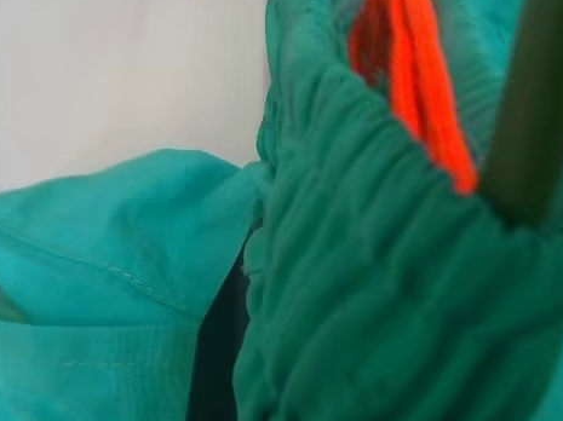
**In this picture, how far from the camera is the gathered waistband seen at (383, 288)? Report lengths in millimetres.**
Roughly 60 mm from the viewpoint.

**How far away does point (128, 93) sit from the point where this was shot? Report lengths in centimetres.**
That's 27.8 cm.

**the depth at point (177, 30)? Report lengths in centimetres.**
Roughly 28.9 cm.

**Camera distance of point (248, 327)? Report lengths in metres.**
Roughly 0.068 m.

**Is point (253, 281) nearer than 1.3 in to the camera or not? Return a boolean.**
false

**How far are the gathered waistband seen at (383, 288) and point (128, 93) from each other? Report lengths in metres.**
It comes to 0.254 m.

